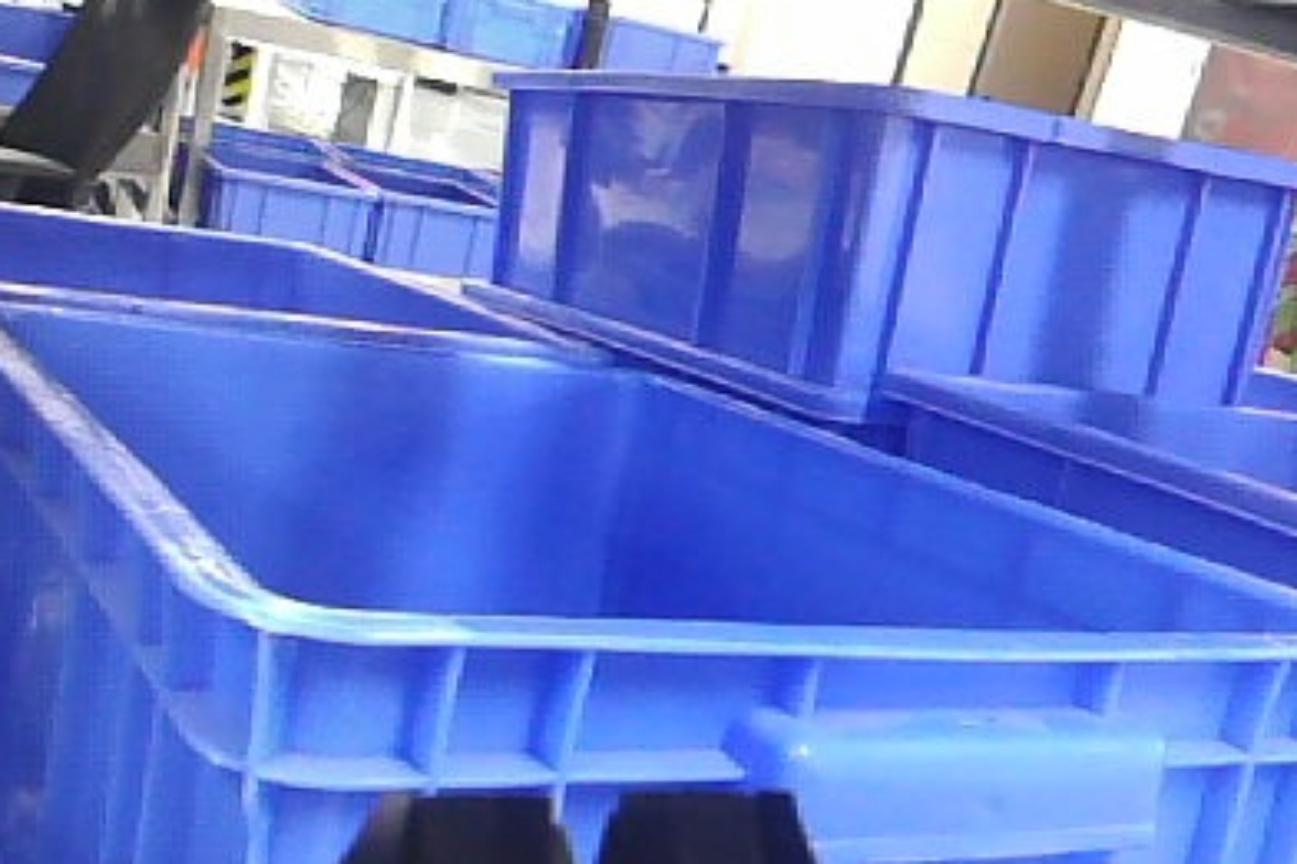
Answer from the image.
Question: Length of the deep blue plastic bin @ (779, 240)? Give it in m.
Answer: 0.495 metres

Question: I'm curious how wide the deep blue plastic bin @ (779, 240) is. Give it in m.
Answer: 0.140 metres

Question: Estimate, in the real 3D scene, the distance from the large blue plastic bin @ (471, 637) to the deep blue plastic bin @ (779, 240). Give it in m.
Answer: 0.624 metres

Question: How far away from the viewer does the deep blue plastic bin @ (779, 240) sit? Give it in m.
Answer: 0.878 metres

